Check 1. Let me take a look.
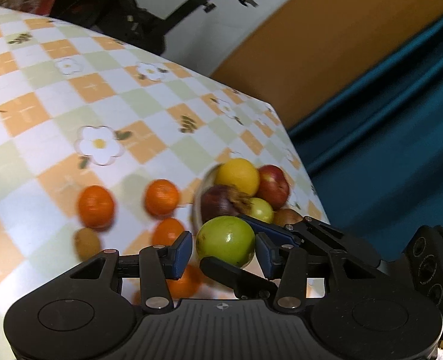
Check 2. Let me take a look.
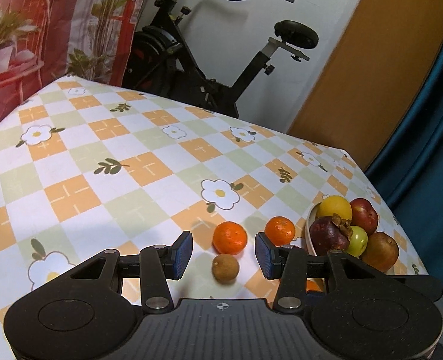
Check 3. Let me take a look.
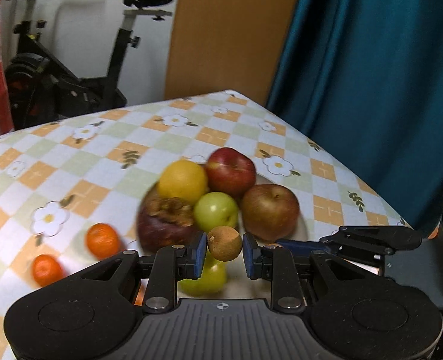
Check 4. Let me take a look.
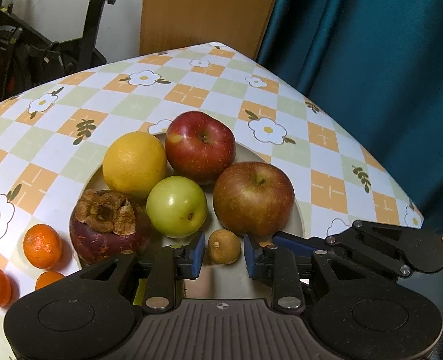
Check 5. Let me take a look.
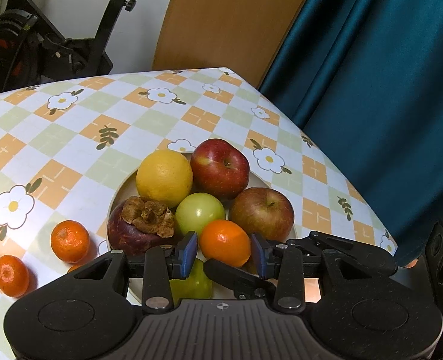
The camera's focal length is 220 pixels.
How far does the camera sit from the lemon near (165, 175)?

0.193 meters

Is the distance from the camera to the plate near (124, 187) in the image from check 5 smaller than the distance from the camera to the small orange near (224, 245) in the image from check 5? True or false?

False

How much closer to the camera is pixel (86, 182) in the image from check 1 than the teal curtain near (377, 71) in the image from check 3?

0.143 meters

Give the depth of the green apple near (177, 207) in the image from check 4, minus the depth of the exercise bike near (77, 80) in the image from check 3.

-0.521 meters

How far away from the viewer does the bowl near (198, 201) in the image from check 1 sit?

0.238 meters

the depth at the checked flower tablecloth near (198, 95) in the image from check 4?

0.318 meters

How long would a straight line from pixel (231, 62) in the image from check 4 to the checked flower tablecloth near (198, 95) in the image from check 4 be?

0.161 meters

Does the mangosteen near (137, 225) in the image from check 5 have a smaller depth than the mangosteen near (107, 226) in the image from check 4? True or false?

False

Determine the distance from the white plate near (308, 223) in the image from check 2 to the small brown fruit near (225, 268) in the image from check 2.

0.141 meters

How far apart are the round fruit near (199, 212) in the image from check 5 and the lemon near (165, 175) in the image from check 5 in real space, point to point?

0.045 meters

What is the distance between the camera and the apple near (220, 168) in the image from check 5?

0.215 meters

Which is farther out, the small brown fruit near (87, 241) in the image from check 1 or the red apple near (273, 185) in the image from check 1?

The red apple

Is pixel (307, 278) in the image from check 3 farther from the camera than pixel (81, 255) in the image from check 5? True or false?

False

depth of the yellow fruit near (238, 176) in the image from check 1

0.267 meters

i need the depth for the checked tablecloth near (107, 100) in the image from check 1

0.252 meters

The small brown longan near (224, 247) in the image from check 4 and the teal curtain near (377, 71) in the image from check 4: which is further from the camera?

The teal curtain

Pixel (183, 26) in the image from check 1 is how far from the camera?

0.977 meters

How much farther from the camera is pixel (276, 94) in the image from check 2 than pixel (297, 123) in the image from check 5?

0.611 meters

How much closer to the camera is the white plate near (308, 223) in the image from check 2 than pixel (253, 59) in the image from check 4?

0.264 meters

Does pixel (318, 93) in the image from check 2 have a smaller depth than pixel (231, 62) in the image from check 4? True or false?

False

